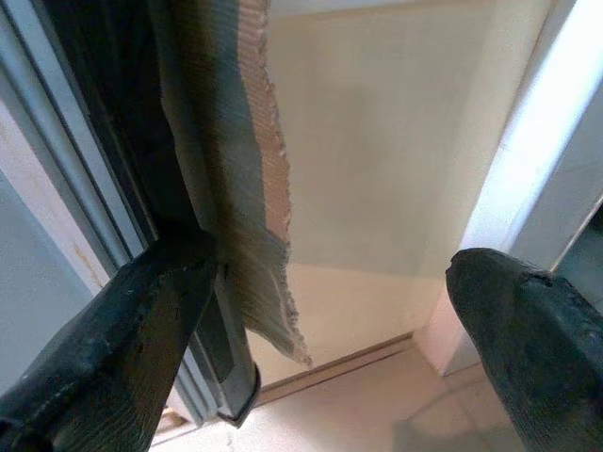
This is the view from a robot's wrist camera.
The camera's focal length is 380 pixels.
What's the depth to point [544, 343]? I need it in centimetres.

Close to 6.5 cm.

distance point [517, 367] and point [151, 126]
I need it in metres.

I get 0.084 m.

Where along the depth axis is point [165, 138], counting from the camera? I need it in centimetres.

It's roughly 7.6 cm from the lens.

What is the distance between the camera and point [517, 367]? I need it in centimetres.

Roughly 7.3 cm from the viewpoint.

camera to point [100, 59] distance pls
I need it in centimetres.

Around 6.3 cm.

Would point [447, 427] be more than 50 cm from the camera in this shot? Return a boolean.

True

